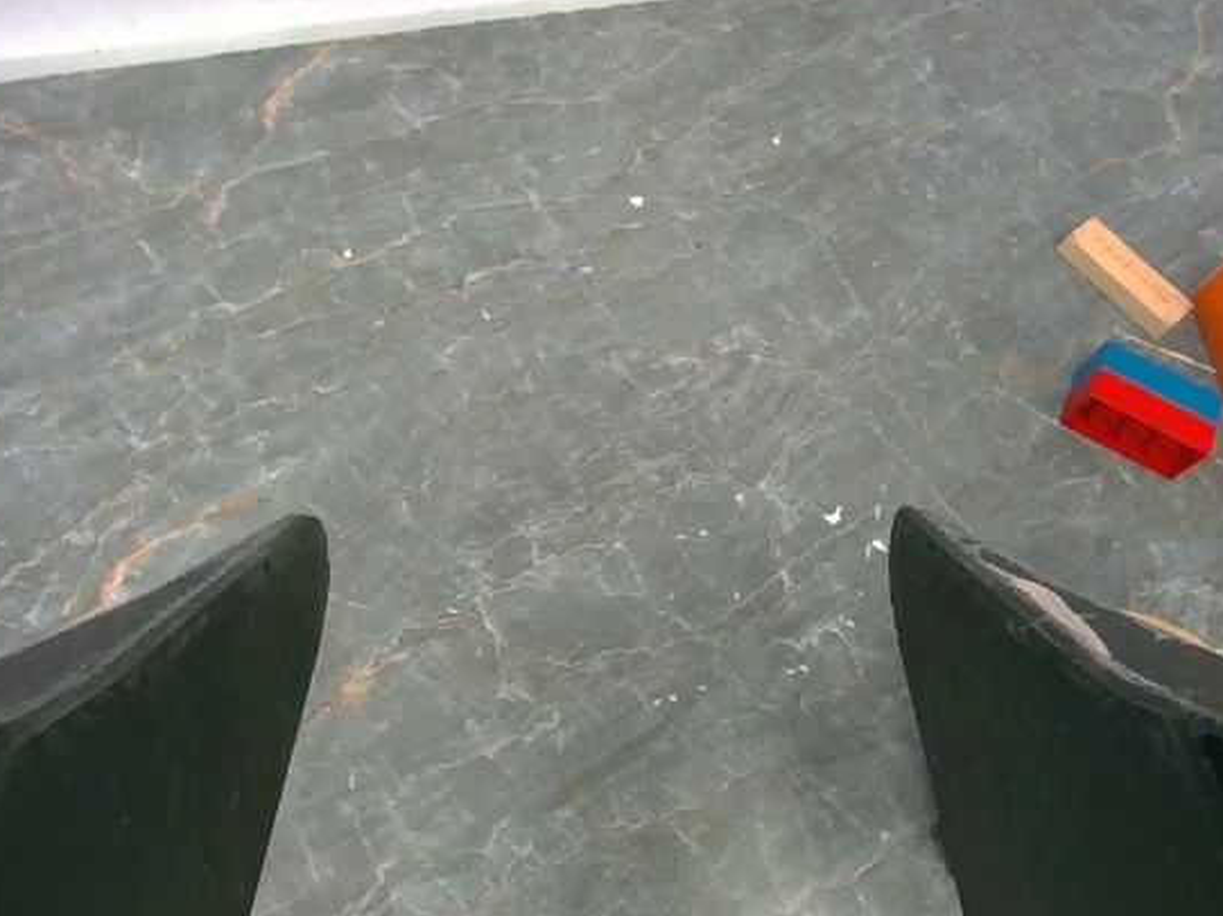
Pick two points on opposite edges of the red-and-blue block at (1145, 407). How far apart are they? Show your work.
Real size ≈ 5.0 cm
Opposite edges: (1123, 455), (1166, 365)
Size in pixels = sqrt((1166 - 1123)^2 + (455 - 365)^2) = 100 px
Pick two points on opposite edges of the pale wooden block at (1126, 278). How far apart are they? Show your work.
Real size ≈ 7.4 cm
Opposite edges: (1074, 231), (1176, 324)
Size in pixels = sqrt((1176 - 1074)^2 + (324 - 231)^2) = 138 px
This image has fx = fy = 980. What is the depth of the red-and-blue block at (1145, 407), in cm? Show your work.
Depth = focal length * real size / size in pixels = 980 * 5.0 / 100 = 49.0 cm
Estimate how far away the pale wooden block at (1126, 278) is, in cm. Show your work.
Depth = focal length * real size / size in pixels = 980 * 7.4 / 138 = 52.6 cm
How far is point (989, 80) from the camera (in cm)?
61.7
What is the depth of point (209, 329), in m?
0.473
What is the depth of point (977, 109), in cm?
60.4
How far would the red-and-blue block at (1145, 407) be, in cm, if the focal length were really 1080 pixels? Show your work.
Depth = focal length * real size / size in pixels = 1080 * 5.0 / 100 = 54.0 cm
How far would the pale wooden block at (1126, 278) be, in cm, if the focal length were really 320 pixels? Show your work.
Depth = focal length * real size / size in pixels = 320 * 7.4 / 138 = 17.2 cm
